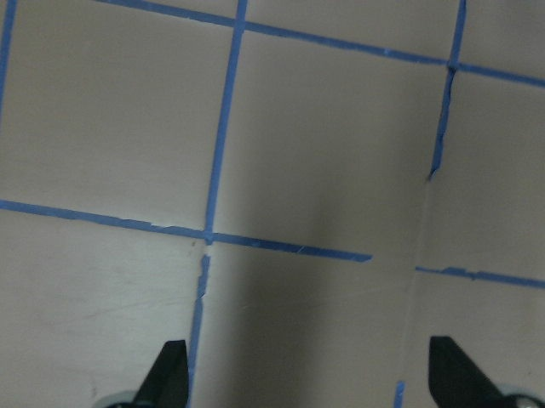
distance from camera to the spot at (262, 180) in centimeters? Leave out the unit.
43.0
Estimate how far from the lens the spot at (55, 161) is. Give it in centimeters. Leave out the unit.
39.7
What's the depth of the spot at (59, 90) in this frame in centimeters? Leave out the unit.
39.9
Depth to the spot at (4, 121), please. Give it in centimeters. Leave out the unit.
39.0
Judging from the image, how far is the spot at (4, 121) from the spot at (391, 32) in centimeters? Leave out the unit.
41.9
